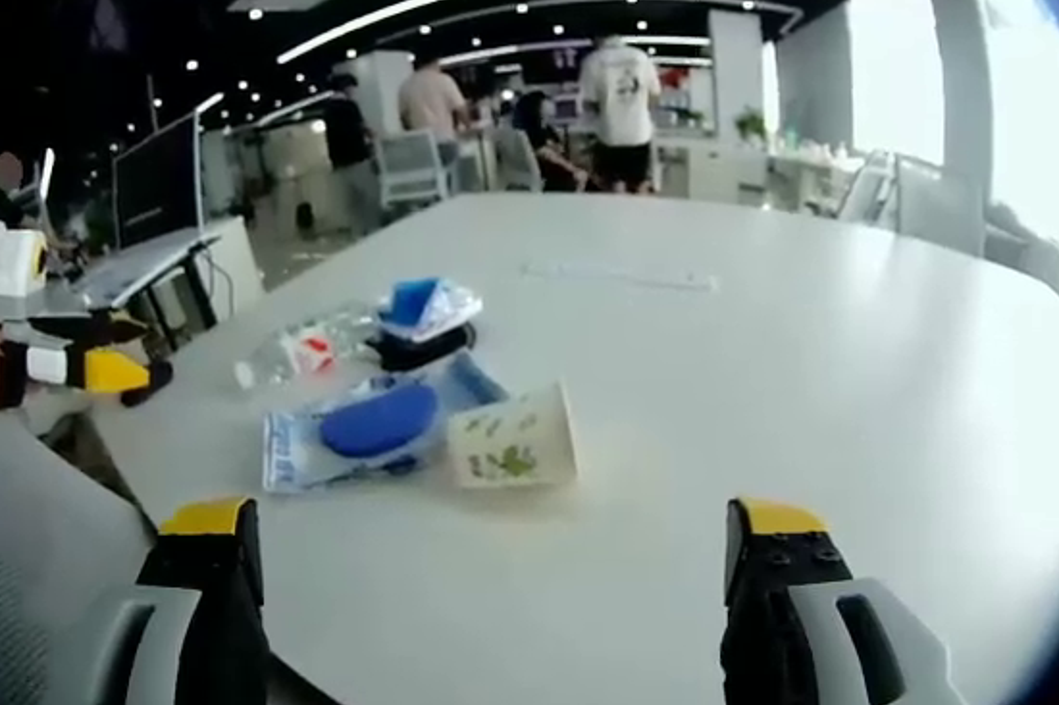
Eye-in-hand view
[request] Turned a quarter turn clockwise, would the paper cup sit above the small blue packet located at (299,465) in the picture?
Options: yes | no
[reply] no
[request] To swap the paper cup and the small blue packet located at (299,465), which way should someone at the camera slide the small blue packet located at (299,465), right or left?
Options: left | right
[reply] right
